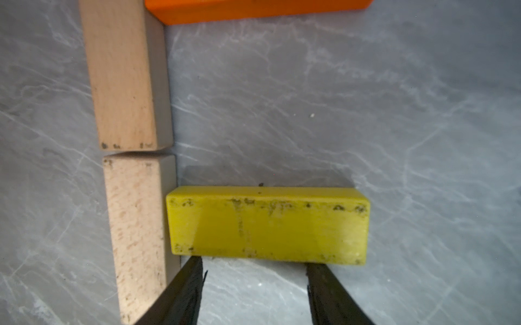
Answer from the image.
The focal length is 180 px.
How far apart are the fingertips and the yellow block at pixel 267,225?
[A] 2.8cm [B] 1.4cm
A
